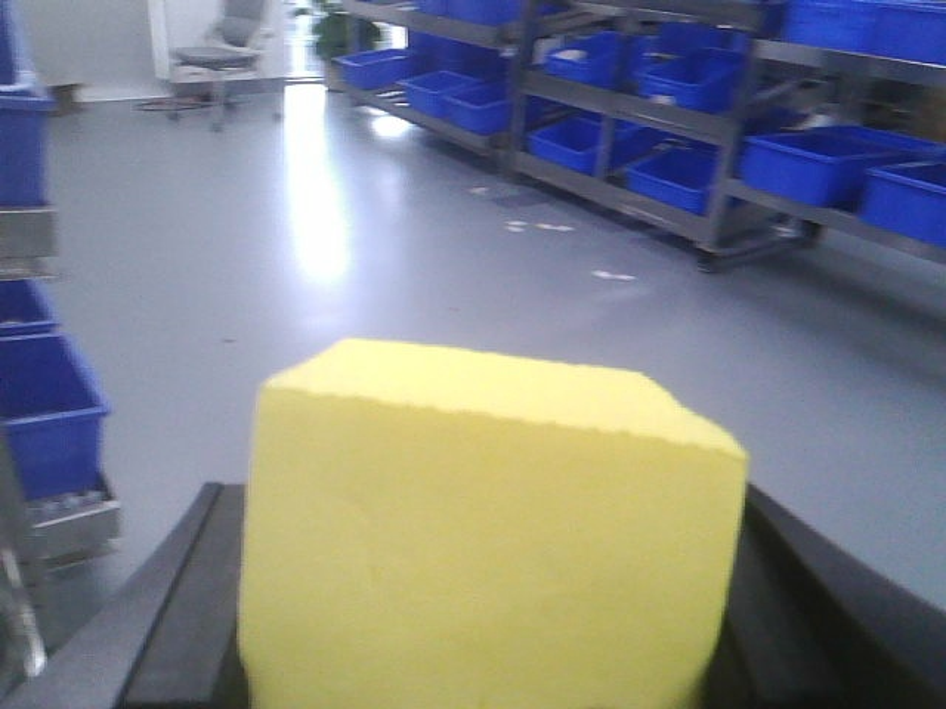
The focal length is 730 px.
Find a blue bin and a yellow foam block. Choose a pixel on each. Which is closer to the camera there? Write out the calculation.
Blue bin: at (64, 427), depth: about 123.7 cm
Yellow foam block: at (484, 531), depth: about 7.7 cm
Comparison: 7.7 < 123.7
Answer: yellow foam block
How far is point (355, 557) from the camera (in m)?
0.078
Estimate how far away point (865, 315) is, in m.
2.588
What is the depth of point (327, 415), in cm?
7.6
